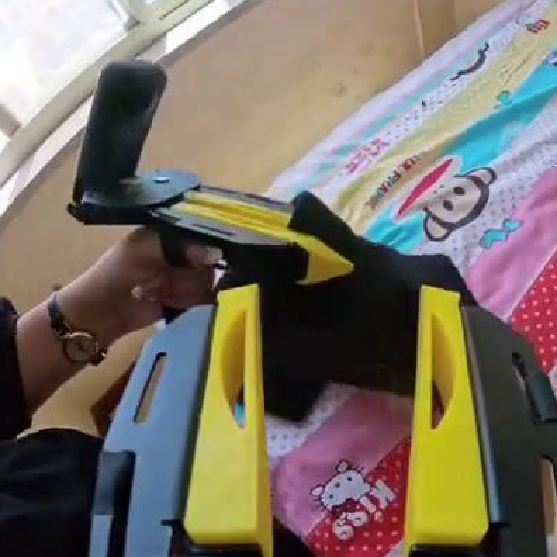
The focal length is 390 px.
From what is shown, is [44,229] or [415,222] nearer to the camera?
[415,222]

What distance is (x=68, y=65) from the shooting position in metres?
1.182

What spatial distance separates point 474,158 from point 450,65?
394mm

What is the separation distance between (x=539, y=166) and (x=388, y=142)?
1.254 feet

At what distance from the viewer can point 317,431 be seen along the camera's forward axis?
0.684 m

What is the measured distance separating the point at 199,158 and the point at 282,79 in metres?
0.422

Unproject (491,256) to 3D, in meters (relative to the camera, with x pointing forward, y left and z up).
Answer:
(0.699, -0.418, 0.048)

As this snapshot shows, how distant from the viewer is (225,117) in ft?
4.447

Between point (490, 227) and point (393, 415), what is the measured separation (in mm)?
436

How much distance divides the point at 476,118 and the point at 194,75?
0.883 metres

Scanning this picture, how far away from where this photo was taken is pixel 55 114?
1.226 m

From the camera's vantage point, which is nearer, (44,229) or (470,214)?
(470,214)

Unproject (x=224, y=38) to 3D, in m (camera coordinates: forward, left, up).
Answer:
(1.165, 0.196, 0.785)

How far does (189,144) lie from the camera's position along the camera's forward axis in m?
1.352

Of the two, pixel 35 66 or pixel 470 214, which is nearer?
pixel 470 214

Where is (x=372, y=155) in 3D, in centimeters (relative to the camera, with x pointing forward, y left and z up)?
(96.2, -23.4, 31.9)

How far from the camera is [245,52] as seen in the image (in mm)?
1233

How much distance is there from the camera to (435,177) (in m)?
0.852

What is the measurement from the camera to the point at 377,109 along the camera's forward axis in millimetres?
1034

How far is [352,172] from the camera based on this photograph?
0.966 m

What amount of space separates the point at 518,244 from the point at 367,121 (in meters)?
0.554
